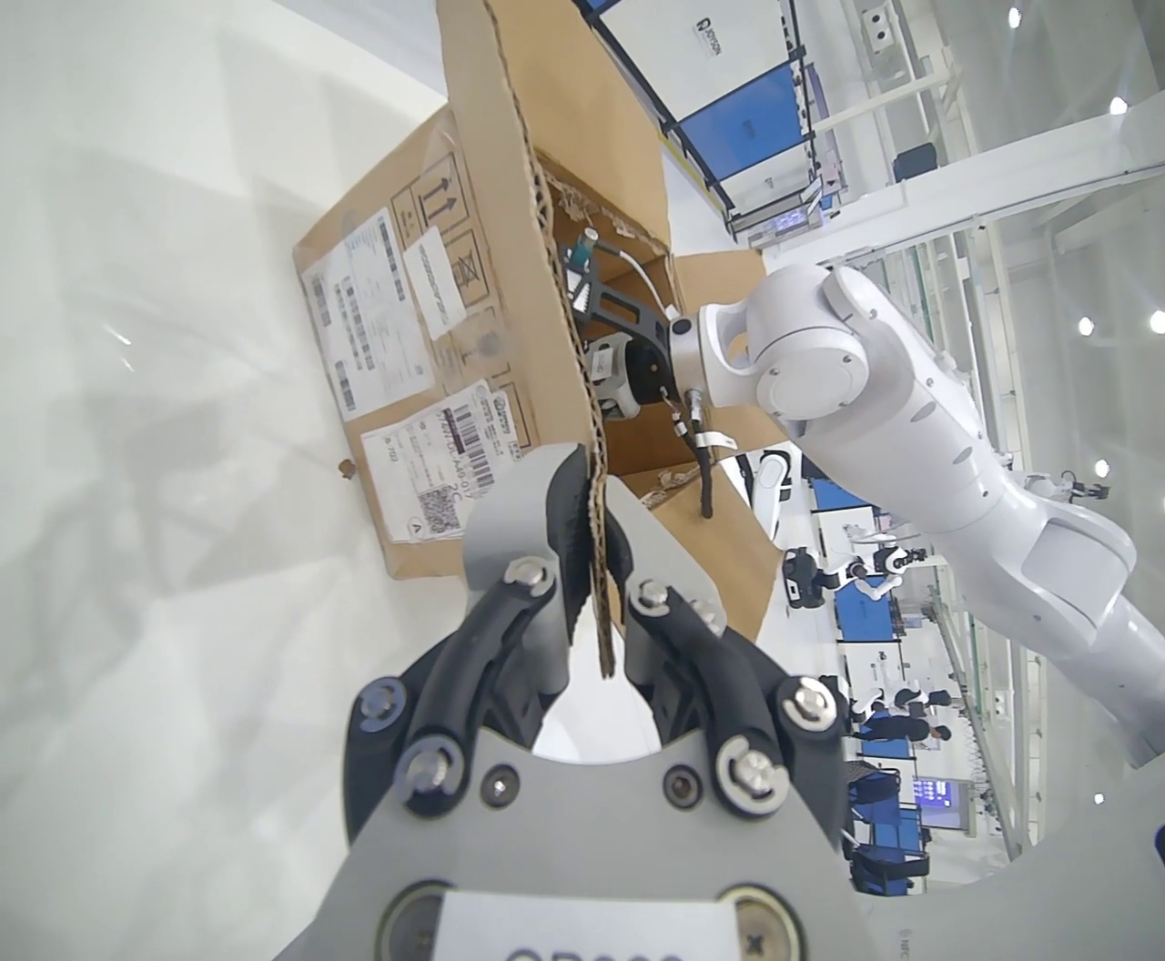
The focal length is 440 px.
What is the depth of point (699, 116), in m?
3.498
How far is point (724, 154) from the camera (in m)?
4.141
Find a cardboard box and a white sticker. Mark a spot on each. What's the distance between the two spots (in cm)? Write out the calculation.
Cardboard box: at (430, 275), depth ≈ 21.5 cm
White sticker: at (374, 348), depth ≈ 25.1 cm
Difference in the image plane ≈ 5.4 cm
Depth difference = 25.1 - 21.5 = 3.6 cm
Total distance = √(difference in the image plane² + depth difference²) = √(5.4² + 3.6²) = 6.5 cm
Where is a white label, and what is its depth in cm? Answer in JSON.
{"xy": [430, 465], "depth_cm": 24.9}
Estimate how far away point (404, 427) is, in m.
0.253
